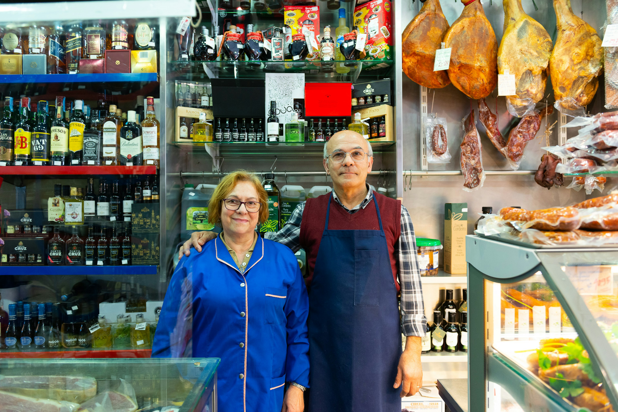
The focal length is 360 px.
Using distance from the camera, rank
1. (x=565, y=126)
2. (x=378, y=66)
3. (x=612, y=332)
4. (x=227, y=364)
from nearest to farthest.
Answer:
(x=612, y=332), (x=227, y=364), (x=565, y=126), (x=378, y=66)

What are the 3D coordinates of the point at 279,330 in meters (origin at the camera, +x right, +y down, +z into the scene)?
(-0.12, 0.52, 1.49)

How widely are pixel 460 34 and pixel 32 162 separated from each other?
283 cm

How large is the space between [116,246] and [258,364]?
4.40ft

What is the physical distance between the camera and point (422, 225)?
282 centimetres

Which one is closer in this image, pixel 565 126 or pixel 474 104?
pixel 565 126

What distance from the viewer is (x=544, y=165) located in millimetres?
2529

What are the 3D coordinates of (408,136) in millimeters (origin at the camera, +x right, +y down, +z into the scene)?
(791, -557, 2828)

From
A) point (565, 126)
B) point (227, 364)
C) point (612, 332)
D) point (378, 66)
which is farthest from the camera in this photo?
point (378, 66)

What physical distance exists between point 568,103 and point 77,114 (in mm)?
3222

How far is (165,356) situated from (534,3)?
134 inches

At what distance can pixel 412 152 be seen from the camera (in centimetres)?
283

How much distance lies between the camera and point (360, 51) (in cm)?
235

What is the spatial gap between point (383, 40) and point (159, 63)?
145 cm

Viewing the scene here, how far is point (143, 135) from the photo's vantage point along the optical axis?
7.32ft

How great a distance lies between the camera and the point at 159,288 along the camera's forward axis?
244 centimetres

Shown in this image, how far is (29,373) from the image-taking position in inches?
34.6

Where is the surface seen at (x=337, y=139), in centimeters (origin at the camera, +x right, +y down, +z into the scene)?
(14, -32, 174)

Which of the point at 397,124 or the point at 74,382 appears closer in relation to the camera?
the point at 74,382

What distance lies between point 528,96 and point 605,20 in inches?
33.0

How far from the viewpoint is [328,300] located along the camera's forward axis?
5.36ft

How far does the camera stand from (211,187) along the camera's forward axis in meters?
2.41

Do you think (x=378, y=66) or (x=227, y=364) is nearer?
(x=227, y=364)
